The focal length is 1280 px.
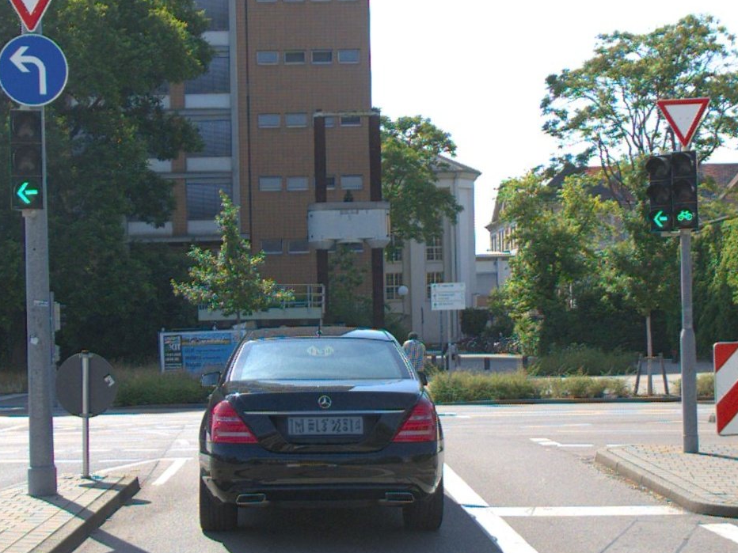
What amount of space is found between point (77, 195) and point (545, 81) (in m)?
26.9

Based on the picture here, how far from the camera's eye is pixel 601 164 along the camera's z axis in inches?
2747

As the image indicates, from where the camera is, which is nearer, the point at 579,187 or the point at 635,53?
the point at 635,53

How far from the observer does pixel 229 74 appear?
77.2 metres

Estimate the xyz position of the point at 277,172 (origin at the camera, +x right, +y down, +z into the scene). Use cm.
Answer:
(-549, -599, 7691)

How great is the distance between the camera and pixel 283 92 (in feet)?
253

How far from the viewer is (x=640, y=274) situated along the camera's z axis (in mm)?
36411

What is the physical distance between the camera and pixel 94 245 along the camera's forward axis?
161 ft

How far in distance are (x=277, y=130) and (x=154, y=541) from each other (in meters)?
68.7

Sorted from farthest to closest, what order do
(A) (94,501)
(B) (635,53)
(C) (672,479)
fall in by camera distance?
(B) (635,53), (C) (672,479), (A) (94,501)

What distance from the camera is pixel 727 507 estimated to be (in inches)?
416

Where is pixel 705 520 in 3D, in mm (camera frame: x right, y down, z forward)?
(2708, 1869, 10301)

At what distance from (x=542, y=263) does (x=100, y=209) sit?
31434 mm

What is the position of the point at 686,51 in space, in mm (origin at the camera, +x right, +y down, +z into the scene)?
(15985, -10814, 65258)

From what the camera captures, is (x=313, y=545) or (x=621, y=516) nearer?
(x=313, y=545)

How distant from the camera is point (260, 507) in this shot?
887 cm

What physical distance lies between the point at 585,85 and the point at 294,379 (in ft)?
205

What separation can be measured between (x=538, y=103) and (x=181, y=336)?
89.0 ft

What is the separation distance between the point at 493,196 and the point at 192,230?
1812 centimetres

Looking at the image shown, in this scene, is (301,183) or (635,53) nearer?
(635,53)

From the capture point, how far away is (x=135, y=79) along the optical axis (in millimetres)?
51585

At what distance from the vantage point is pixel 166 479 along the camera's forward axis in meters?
13.3

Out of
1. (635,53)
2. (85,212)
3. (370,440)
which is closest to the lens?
(370,440)
